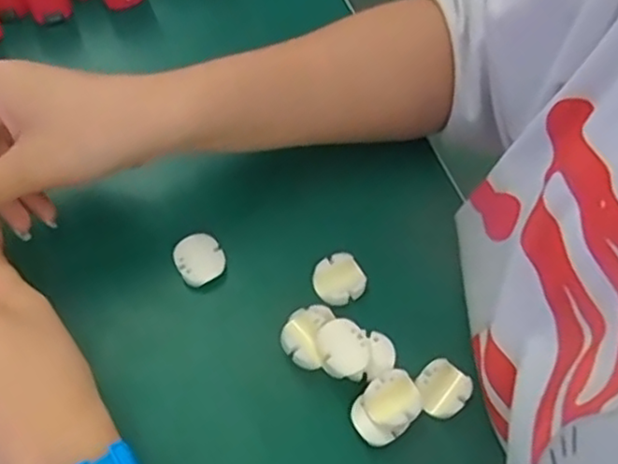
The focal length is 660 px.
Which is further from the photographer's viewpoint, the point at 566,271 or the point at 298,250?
the point at 298,250

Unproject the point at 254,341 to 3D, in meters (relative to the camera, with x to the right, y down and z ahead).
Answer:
(-0.029, 0.058, 0.346)

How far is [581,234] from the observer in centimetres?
26.9

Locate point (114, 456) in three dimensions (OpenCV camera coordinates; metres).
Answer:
(-0.074, 0.086, 0.249)

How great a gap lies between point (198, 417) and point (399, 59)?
0.221 m

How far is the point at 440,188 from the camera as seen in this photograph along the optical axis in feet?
1.311

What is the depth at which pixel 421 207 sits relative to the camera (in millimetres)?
395

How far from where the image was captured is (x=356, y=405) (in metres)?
0.322

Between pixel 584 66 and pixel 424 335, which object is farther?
pixel 424 335

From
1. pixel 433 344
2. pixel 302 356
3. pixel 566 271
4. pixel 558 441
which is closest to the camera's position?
pixel 558 441

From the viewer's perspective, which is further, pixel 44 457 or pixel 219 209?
pixel 219 209

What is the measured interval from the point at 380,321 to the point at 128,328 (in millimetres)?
137

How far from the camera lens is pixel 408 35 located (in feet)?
1.213

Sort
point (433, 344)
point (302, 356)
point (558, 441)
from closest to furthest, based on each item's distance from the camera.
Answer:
point (558, 441) < point (302, 356) < point (433, 344)

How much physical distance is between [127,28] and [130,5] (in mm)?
17

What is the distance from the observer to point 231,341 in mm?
345

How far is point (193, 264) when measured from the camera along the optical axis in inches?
13.82

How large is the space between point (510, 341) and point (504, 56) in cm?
14.4

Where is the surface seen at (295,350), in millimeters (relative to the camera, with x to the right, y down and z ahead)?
(-7, 59, 326)

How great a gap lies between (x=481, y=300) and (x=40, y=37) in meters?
0.330

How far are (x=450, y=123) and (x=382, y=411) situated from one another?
0.175 m

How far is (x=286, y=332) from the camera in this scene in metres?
0.333

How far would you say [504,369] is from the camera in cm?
31.1
